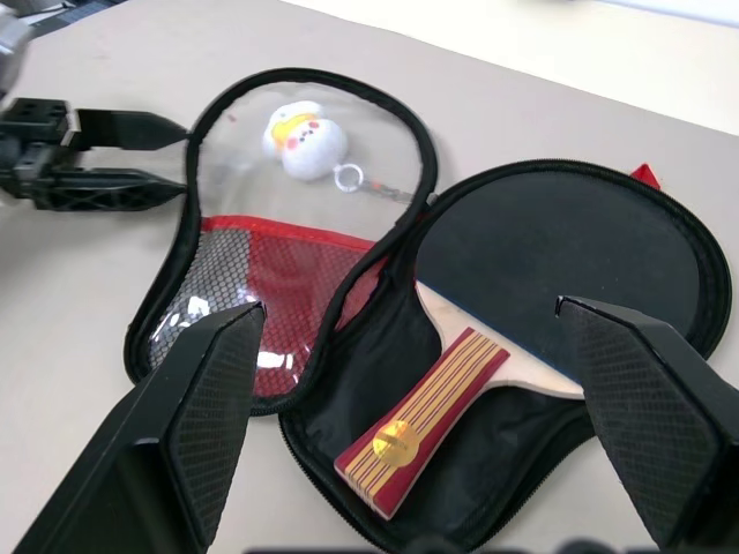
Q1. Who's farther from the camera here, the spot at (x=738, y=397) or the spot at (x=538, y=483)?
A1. The spot at (x=538, y=483)

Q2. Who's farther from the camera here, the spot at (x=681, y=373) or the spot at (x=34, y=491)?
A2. The spot at (x=34, y=491)

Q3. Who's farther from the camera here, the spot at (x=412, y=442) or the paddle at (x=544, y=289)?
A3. The paddle at (x=544, y=289)

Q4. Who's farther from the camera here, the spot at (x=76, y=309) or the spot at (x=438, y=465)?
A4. The spot at (x=76, y=309)

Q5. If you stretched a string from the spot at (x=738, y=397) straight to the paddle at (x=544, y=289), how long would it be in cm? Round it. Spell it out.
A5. Twenty-one centimetres

